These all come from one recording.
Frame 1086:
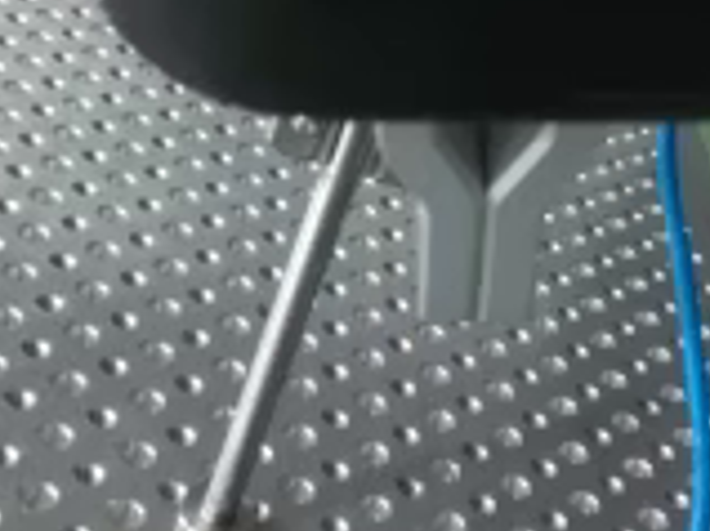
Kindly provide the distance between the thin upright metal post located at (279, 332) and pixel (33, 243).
It's about 130 millimetres.
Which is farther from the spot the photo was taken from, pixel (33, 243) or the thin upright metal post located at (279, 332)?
Pixel (33, 243) is the more distant one.
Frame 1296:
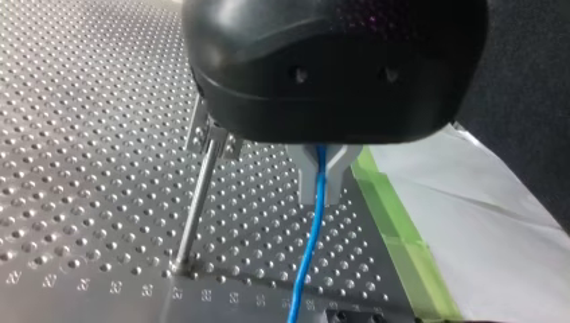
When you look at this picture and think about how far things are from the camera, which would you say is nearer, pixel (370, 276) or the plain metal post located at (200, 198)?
The plain metal post located at (200, 198) is closer.
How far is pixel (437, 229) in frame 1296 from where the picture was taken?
Roughly 460 millimetres.
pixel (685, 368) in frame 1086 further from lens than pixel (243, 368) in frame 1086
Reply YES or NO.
YES
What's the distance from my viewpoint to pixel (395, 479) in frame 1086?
Its depth is about 350 millimetres.
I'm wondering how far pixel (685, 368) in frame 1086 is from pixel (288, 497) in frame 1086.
They're about 161 millimetres apart.
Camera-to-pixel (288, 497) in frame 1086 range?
The camera is 334 millimetres from pixel (288, 497) in frame 1086.
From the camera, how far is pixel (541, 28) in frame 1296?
Pixel (541, 28) in frame 1296 sits about 712 millimetres away.
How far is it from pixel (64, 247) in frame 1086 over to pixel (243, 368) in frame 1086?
About 65 millimetres, straight-line.
